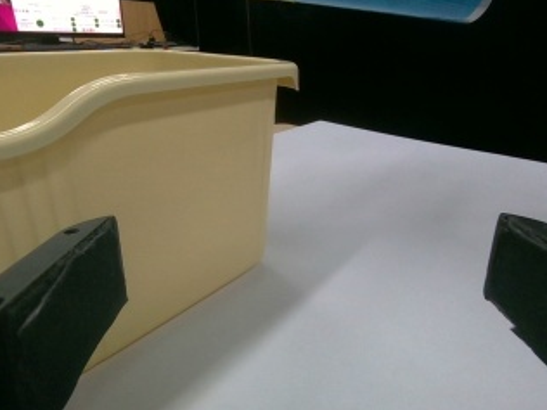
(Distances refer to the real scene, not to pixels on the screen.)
Measure the straight-line distance from pixel (336, 313) to pixel (215, 191). 11.8 cm
From where the camera sits, does pixel (215, 191) lie nearer than pixel (42, 203)? No
how far pixel (328, 284) from pixel (393, 369) 8.3 cm
